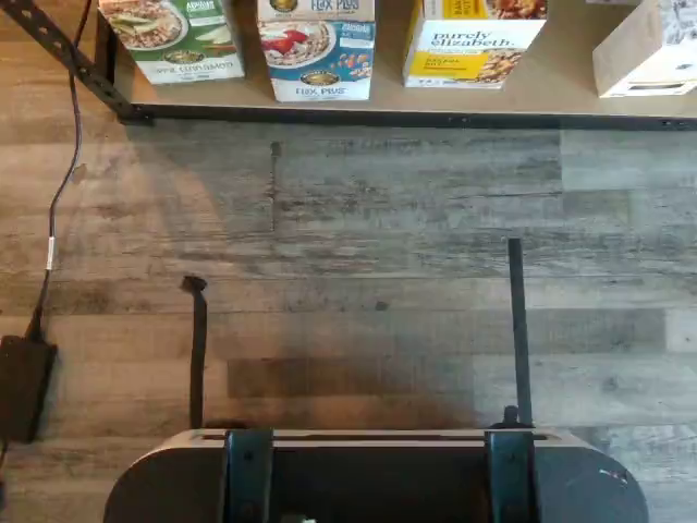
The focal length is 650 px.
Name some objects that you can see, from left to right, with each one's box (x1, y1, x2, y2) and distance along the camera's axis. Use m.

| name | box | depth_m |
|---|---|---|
| black power adapter | [0, 336, 57, 443] | 0.917 |
| white yellow granola box | [99, 0, 244, 84] | 0.760 |
| white yellow granola box | [257, 0, 376, 101] | 0.746 |
| white yellow granola box | [403, 0, 547, 88] | 0.751 |
| white box | [594, 0, 697, 98] | 0.763 |

